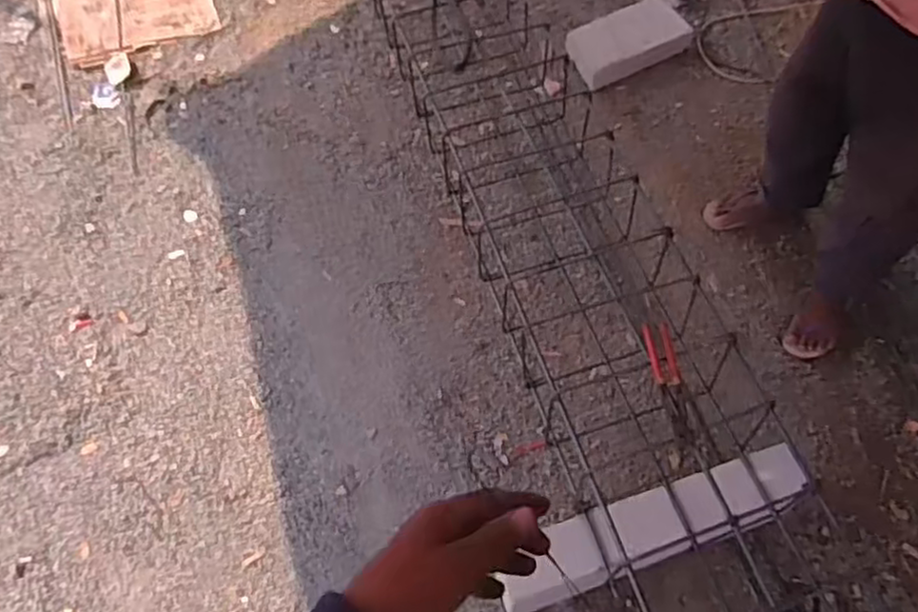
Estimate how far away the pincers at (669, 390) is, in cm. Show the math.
Edge pixels: (651, 324), (688, 446)
Real span ~ 21.0 cm
Span in the image = sqrt((688 - 651)**2 + (446 - 324)**2) = 127 px
Focal length ~ 710 px
Distance from the camera = focal length * real span / span in the image = 710 * 21.0 / 127 = 117.4 cm
